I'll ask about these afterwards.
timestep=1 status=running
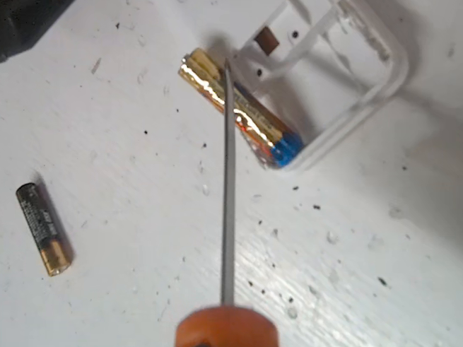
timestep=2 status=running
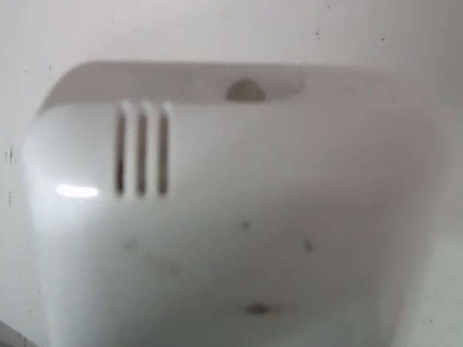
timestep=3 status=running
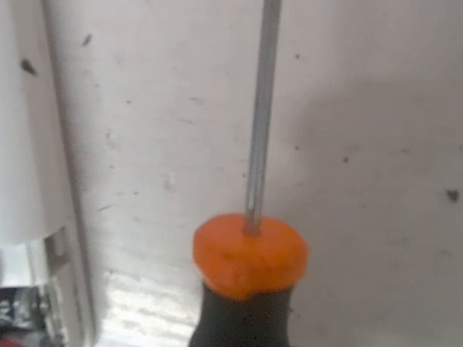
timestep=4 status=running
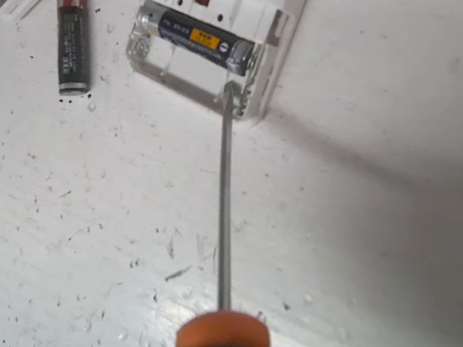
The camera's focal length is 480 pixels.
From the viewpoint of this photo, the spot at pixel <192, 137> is 0.158 m away.
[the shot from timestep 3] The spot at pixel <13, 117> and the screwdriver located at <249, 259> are 0.056 m apart.
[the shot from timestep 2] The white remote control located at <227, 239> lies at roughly 0.058 m from the camera.
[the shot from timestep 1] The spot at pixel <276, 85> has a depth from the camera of 0.145 m.
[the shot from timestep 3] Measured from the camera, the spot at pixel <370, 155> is 0.104 m away.
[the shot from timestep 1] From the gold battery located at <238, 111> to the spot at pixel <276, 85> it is 0.014 m.
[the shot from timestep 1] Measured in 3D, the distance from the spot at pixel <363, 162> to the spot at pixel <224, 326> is 0.071 m.
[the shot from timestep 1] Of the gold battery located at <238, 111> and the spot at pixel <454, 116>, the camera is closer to the spot at pixel <454, 116>.
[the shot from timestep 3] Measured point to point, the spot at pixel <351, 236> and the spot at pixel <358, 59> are 0.037 m apart.
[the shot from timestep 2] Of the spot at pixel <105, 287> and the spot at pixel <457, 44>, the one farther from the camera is the spot at pixel <457, 44>.
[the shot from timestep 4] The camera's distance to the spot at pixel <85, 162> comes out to 0.182 m.
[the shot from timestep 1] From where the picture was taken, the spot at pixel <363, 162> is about 0.141 m away.
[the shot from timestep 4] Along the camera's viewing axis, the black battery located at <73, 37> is 0.174 m out.
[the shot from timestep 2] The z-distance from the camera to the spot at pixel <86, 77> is 0.059 m.
